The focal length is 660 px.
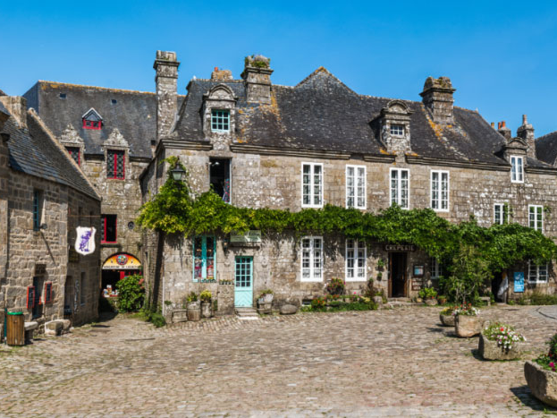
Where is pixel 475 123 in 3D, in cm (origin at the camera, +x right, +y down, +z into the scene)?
(839, -366, 2742)

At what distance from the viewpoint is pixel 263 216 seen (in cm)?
2162

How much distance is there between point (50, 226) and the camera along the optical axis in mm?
17822

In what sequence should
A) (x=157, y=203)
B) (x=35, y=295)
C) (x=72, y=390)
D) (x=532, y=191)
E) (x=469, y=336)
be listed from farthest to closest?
(x=532, y=191) > (x=157, y=203) > (x=35, y=295) > (x=469, y=336) > (x=72, y=390)

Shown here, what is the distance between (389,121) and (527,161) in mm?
6205

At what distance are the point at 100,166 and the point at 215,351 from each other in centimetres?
1768

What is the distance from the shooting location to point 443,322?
1686 centimetres

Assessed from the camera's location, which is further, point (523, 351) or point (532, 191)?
point (532, 191)

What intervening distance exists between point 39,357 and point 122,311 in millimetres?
12702

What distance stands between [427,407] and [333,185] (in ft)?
48.3

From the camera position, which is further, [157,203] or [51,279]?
[157,203]

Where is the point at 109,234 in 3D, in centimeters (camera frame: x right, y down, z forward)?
(-749, 112, 3004)

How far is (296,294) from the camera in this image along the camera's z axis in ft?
72.7

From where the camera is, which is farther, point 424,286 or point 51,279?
point 424,286

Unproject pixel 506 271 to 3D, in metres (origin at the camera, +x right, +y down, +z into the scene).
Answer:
(8.91, 2.44, 25.03)

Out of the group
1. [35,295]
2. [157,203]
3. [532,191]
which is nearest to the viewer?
[35,295]

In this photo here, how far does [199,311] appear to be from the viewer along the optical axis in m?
20.8

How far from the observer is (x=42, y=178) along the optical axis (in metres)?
17.1

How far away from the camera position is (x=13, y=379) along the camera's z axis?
11.3 metres

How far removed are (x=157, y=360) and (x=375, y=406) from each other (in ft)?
19.8

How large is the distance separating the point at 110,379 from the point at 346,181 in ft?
43.6

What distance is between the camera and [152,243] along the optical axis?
26870 millimetres

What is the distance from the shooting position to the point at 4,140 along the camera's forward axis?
15.2 metres
